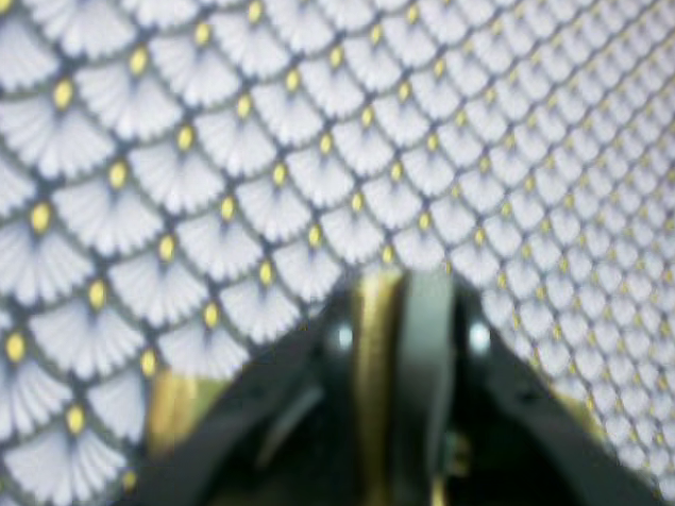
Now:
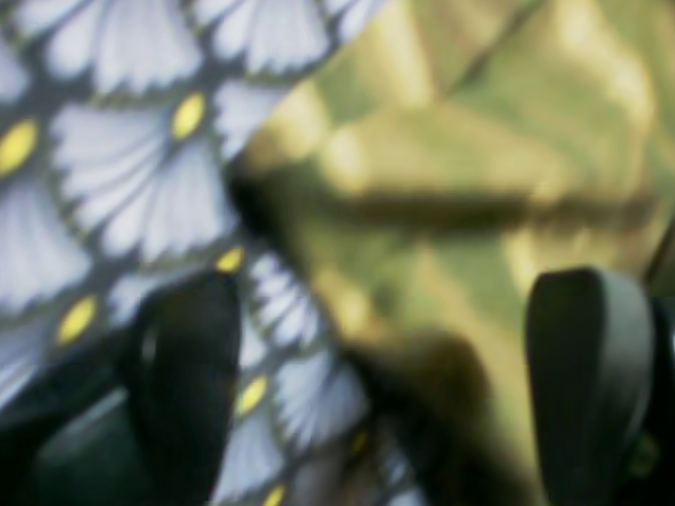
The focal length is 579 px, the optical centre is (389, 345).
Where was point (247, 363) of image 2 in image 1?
out of view
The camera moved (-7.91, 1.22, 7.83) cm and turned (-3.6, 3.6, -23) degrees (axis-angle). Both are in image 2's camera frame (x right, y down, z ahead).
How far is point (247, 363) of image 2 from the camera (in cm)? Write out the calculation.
Same point in image 1: out of view, so can't triangulate
Depth by eye ≈ 11.3 cm
